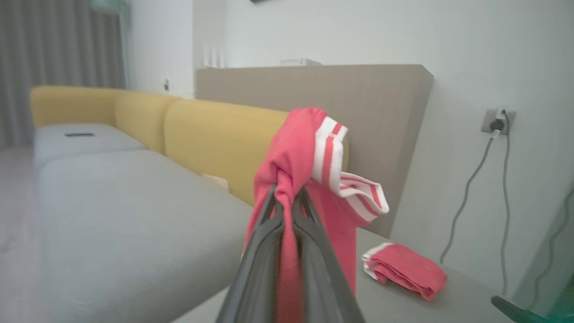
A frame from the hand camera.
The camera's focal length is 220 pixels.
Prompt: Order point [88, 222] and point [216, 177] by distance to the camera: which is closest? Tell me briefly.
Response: Looks like point [88, 222].

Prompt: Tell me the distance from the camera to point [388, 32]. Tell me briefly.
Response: Roughly 992 millimeters.

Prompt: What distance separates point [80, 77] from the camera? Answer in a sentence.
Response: That's 2535 millimeters.

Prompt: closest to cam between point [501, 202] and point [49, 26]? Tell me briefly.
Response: Going with point [501, 202].

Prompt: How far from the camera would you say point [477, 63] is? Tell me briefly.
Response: Somewhere near 802 millimeters.

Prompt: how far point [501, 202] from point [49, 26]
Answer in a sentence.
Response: My estimate is 4092 millimeters.

